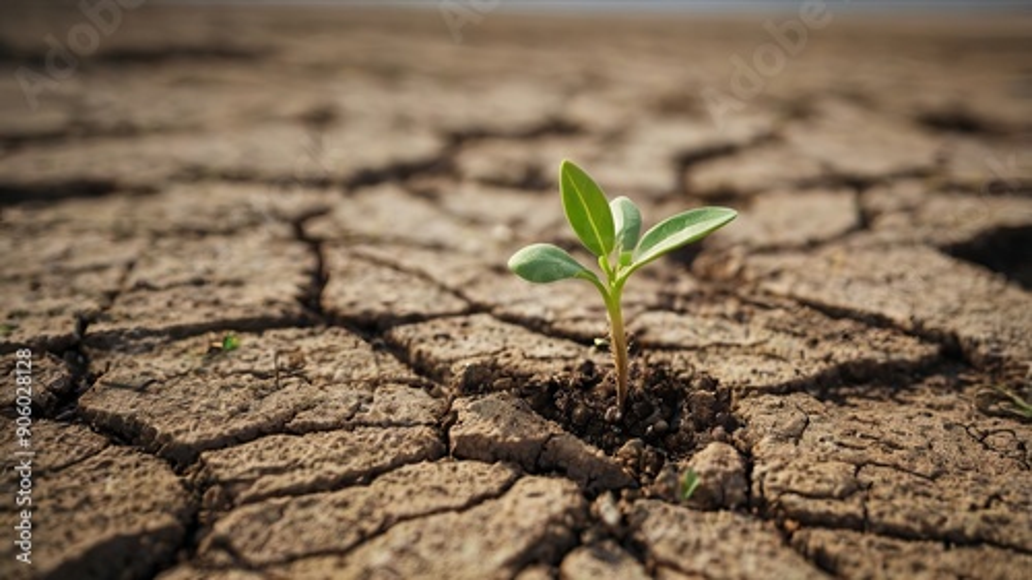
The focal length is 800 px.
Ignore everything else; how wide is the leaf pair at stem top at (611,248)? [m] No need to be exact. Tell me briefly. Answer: roughly 0.07 m
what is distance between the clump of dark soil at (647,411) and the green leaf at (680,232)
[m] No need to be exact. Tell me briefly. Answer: About 0.05 m apart.
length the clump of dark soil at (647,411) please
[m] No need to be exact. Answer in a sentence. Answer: It comes to about 0.06 m.
